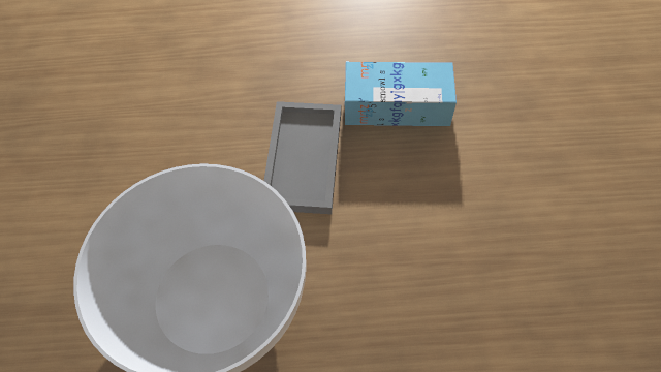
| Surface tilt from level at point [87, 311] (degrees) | 85 |
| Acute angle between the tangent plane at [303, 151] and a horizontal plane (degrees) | 0 |
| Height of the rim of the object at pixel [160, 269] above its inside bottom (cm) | 8.6 |
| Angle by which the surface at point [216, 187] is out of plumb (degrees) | 14 |
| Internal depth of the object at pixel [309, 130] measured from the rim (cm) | 0.8 |
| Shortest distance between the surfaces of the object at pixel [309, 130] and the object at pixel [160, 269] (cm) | 3.1 |
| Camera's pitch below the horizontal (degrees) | 61 |
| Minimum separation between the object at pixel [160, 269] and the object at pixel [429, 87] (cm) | 14.5 |
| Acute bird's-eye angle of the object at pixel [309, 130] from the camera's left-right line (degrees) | 85 |
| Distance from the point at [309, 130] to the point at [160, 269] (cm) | 21.1 |
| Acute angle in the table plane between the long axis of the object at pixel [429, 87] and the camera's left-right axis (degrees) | 2 |
